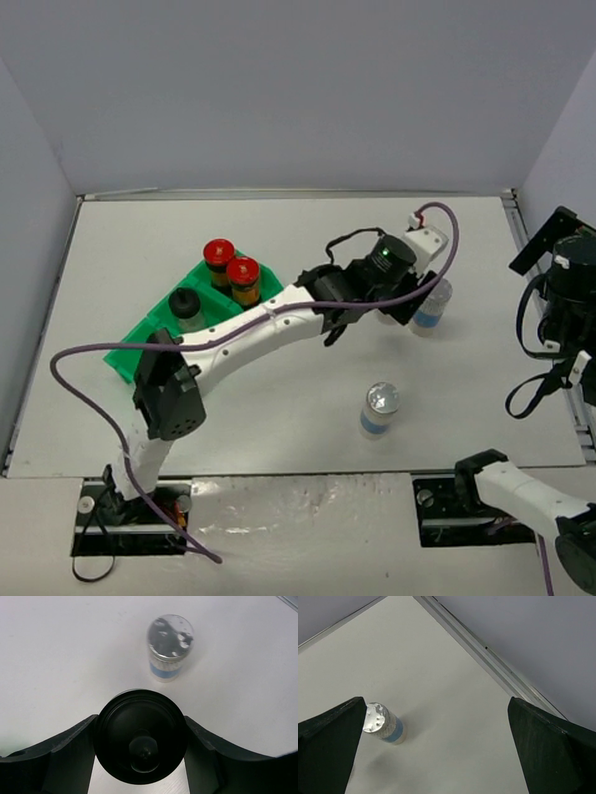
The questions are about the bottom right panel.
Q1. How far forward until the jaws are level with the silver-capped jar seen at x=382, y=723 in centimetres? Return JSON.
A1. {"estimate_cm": 12.5}

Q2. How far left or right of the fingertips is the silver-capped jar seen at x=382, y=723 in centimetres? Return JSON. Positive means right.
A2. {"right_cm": -9.5}

